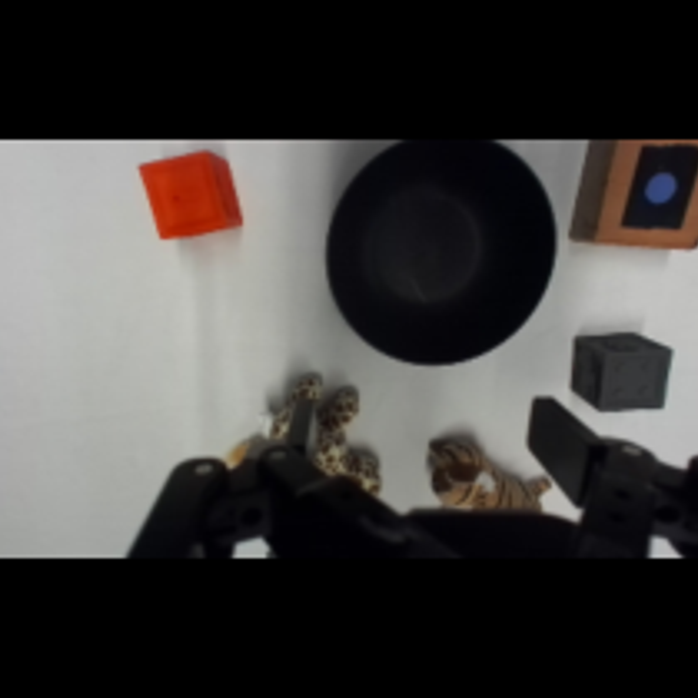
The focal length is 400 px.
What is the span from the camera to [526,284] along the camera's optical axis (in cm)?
32.1

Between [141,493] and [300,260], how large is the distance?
1.021 feet

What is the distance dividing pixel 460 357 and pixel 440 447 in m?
0.121

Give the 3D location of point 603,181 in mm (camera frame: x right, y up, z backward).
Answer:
(203, 134, -319)

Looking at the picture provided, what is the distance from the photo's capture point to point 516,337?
1.264ft

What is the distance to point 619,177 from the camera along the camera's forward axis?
313mm

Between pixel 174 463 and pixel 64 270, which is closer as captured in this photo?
pixel 64 270

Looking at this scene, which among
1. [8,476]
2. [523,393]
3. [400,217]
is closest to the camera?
[400,217]

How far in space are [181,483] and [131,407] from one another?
14.50 inches

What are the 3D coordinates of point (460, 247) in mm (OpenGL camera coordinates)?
(100, 91, -359)

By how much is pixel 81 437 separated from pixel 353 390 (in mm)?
292

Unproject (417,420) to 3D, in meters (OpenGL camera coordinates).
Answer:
(0.070, -0.074, -0.411)

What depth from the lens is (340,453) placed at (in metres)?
0.391

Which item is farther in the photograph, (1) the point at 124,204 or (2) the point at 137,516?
(2) the point at 137,516

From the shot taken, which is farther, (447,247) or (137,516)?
(137,516)

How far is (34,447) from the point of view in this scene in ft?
1.408

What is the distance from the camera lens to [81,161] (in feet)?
1.149

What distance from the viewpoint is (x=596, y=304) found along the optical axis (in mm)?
376

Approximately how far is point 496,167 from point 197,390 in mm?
336

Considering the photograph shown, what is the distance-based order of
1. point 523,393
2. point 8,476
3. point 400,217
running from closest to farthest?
point 400,217, point 523,393, point 8,476

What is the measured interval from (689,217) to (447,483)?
11.83 inches

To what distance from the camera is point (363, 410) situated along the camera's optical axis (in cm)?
40.9

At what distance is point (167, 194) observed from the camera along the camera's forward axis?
1.014 ft
